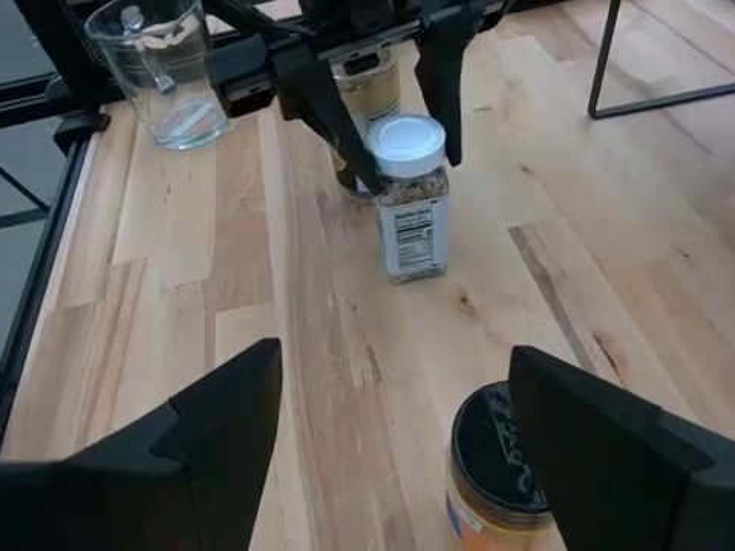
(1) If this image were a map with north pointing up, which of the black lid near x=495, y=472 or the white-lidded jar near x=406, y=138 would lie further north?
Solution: the white-lidded jar
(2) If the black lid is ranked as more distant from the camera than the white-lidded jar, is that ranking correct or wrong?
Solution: wrong
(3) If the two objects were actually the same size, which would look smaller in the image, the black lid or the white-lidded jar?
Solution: the white-lidded jar
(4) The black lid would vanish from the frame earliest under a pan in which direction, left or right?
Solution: left
